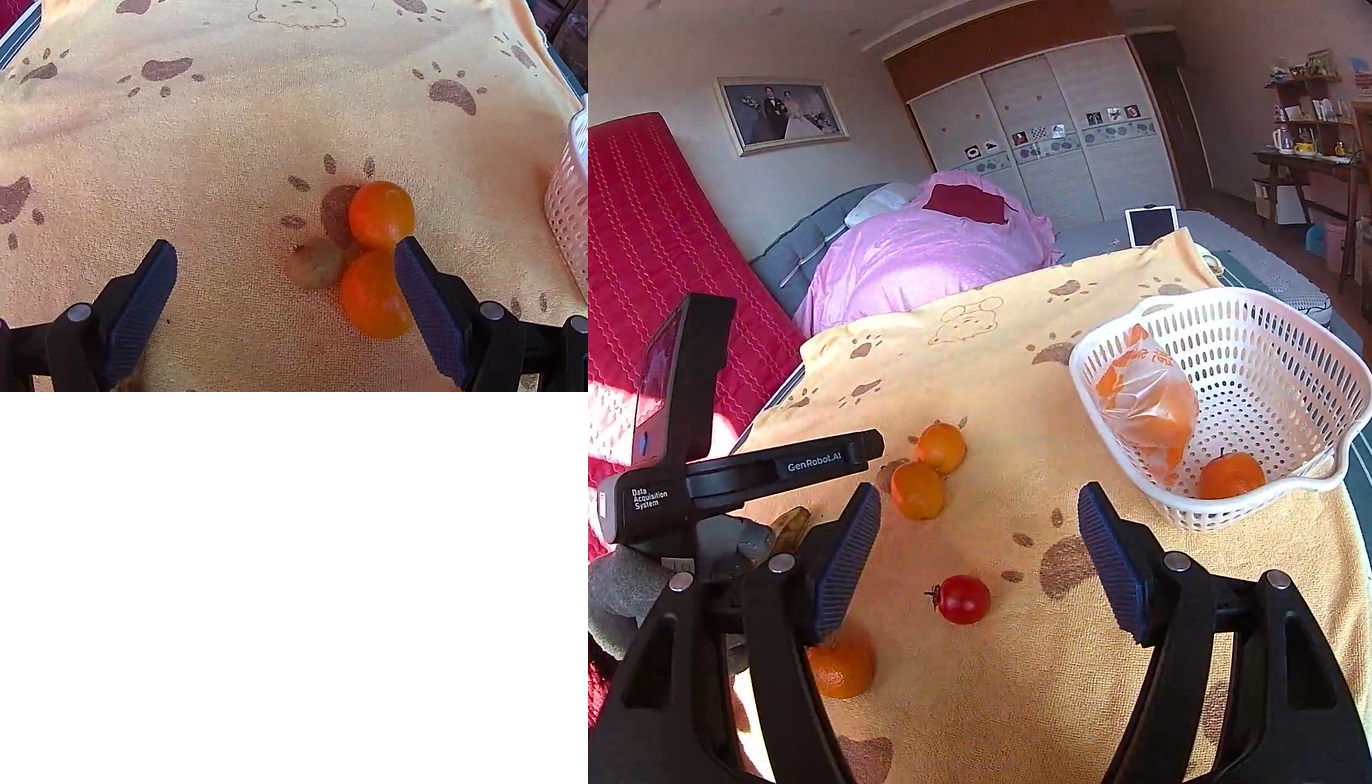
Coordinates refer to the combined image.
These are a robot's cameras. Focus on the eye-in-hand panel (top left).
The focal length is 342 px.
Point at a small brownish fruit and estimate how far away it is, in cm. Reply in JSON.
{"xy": [315, 269], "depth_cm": 16.3}
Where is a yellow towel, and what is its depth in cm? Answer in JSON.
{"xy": [189, 141], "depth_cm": 21.7}
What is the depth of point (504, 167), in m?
0.225
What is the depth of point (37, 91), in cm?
24.2
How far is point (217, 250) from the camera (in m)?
0.178
